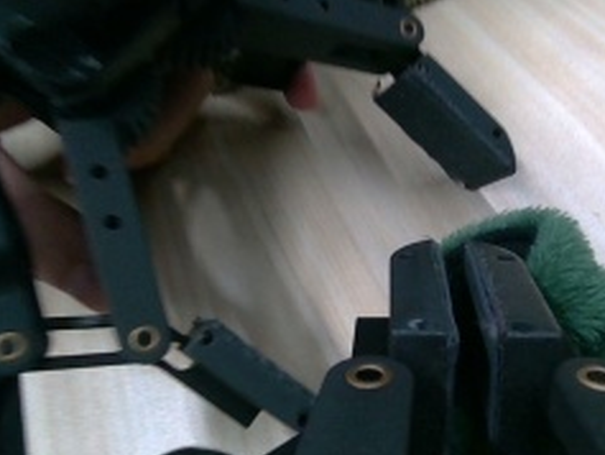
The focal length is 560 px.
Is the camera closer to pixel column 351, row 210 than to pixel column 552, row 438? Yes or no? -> No.
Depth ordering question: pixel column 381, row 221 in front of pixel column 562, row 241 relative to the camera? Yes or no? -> No.
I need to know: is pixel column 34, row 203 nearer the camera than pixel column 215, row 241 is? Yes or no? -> Yes.
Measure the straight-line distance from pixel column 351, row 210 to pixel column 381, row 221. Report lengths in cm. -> 1.1 cm.
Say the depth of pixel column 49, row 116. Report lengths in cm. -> 12.5 cm.
